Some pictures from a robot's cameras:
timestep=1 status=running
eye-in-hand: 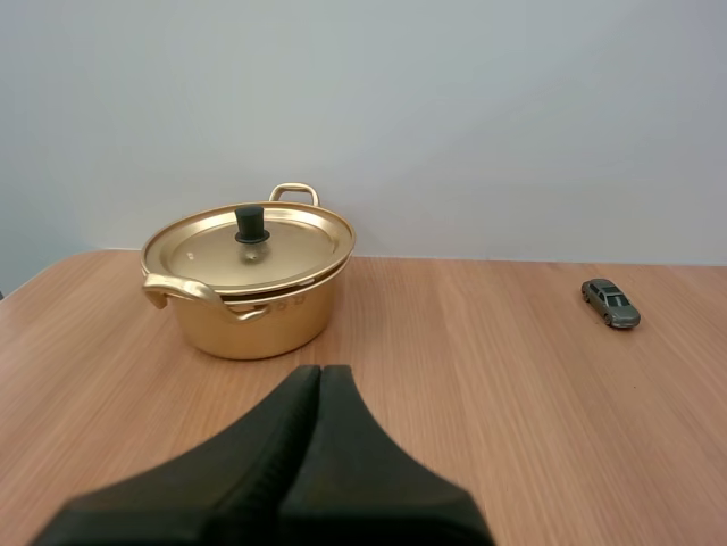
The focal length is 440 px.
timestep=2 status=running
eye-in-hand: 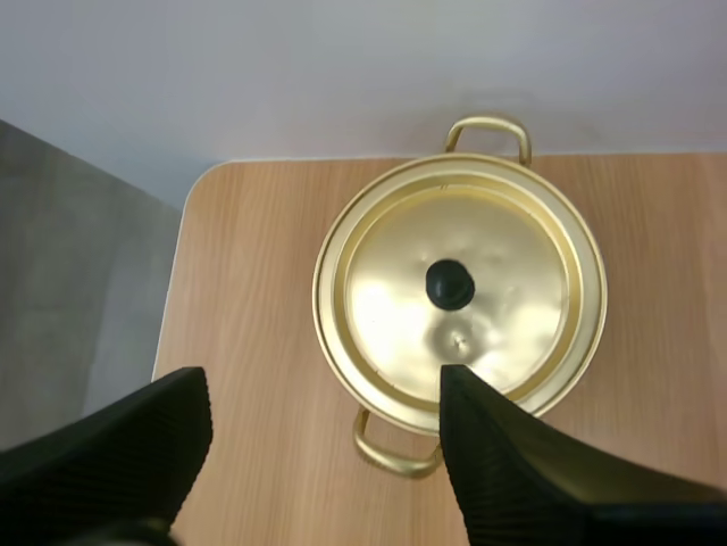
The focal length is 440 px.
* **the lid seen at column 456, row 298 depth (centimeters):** 23.9
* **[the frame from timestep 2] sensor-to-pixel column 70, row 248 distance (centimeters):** 151.6
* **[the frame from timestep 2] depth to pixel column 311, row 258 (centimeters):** 37.1
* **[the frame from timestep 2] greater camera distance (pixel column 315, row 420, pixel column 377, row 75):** pixel column 315, row 420
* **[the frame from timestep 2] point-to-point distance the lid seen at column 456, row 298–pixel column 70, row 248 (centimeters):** 167.9
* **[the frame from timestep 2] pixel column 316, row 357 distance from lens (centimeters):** 35.0
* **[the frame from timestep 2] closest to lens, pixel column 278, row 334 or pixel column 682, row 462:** pixel column 682, row 462
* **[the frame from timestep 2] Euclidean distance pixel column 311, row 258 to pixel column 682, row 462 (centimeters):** 29.4
